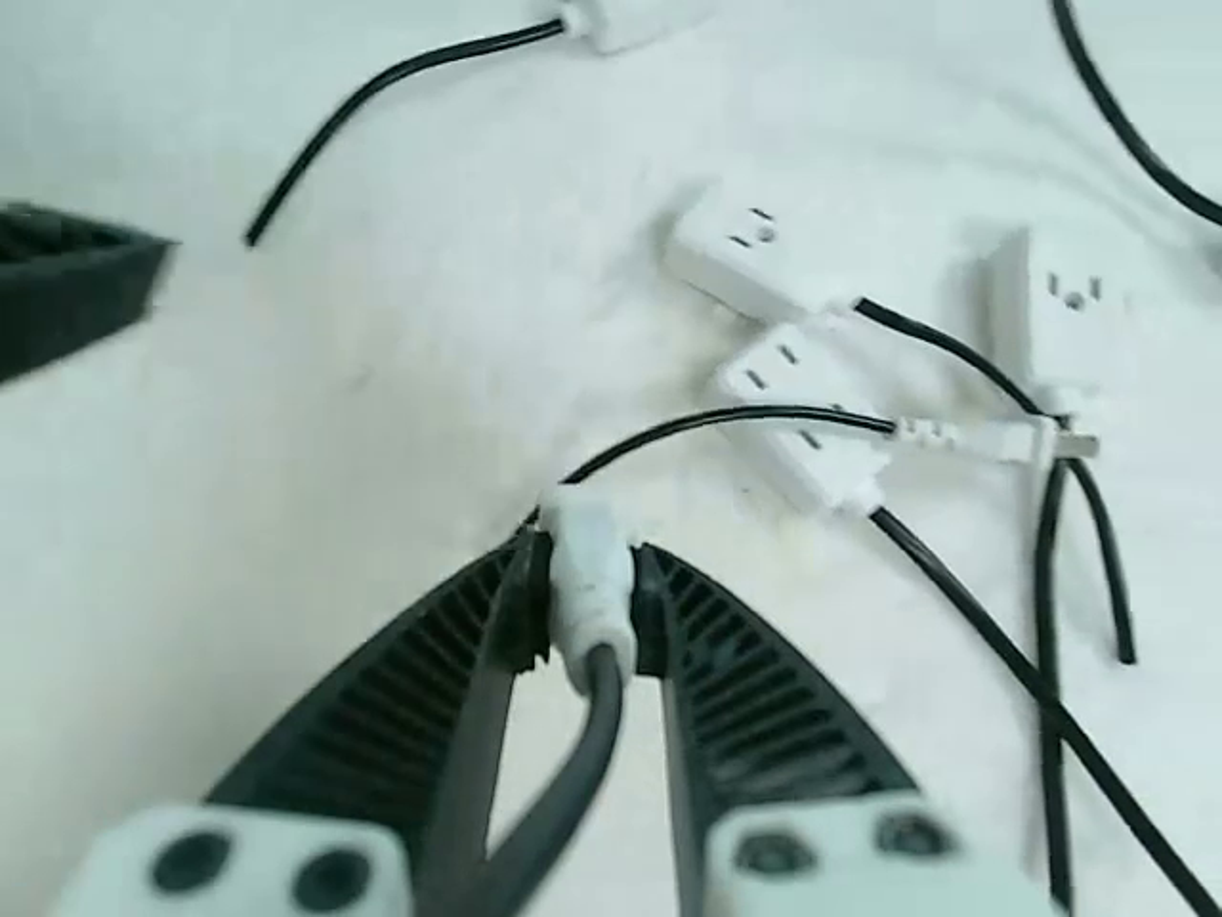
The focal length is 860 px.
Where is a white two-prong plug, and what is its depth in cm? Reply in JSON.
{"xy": [583, 558], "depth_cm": 13.5}
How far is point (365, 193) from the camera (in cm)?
27.5
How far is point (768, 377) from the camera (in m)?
0.250
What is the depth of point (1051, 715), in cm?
22.6
